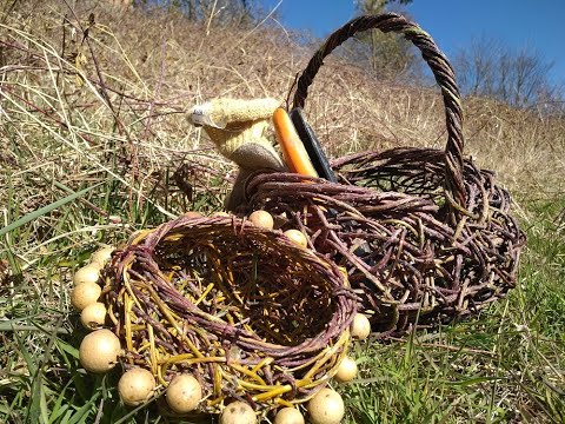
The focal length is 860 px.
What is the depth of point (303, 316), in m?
0.898
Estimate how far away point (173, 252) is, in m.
0.903
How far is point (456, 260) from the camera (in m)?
0.935
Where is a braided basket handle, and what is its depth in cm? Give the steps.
Pixel: (439, 74)
Edges: (347, 22), (465, 213)
Size in the image = √((465 − 347)² + (213 − 22)²) = 225 px
Actual size ≈ 25.0 cm
Distance from the camera = focal length × actual size / size in the image = 860 × 25.0 / 225 = 95.6 cm
